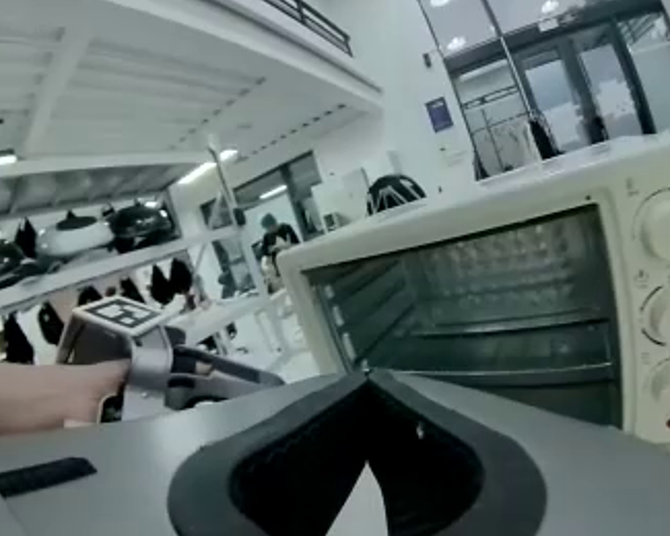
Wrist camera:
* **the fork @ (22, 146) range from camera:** Not in the image.
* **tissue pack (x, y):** No tissue pack in view.
